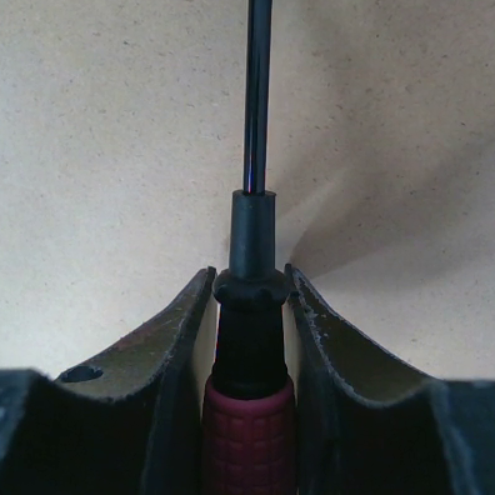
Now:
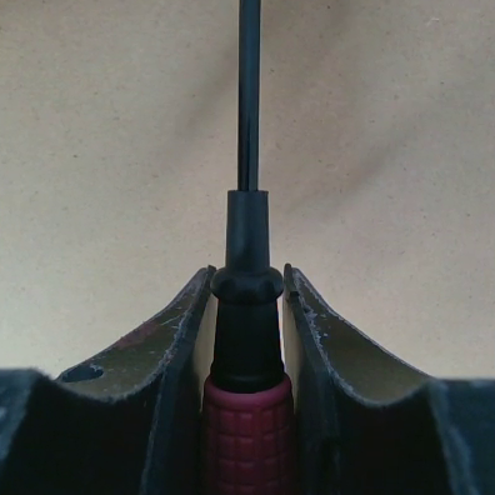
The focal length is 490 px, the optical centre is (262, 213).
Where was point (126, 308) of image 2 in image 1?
[175, 277]
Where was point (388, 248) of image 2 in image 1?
out of view
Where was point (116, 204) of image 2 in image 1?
[174, 156]
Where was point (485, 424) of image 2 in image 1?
on the gripper
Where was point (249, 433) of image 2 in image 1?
moved
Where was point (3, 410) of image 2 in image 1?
on the gripper
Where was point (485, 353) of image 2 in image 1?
out of view
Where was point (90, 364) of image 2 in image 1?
on the gripper
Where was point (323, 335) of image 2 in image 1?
on the gripper
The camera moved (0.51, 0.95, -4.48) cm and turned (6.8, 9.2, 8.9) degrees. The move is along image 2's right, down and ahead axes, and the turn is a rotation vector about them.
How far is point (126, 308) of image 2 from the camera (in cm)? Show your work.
Same point in image 1: (175, 277)
Lens distortion: small
With the camera's turn undone = (175, 277) rotated by (-6.8, -9.2, -8.9) degrees = (104, 361)
Disparity in y = 361 - 308 = 53 px
Pixels from centre = 361 - 213 = 148 px
Depth = (focal length * move down - pixels from centre * move ahead) / disparity = (490 * 0.95 - 148 * (-4.48)) / 53 = (465.5 - (-663.04)) / 53 = 1128.54 / 53 = 21.3 cm
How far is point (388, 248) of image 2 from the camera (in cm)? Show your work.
Same point in image 1: out of view, so can't triangulate
Estimated depth: about 18.7 cm
